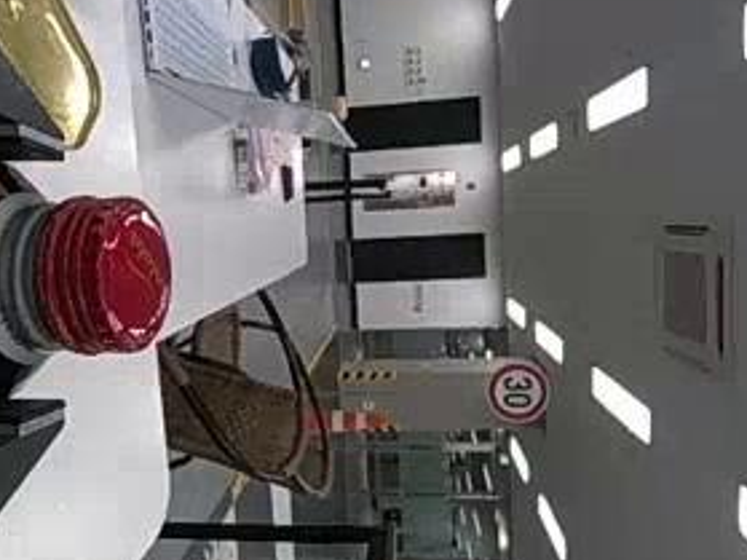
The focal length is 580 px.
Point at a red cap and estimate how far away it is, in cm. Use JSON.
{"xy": [105, 253], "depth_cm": 12.7}
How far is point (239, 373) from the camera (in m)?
1.476
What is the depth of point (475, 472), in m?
9.363
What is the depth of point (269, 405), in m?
1.401
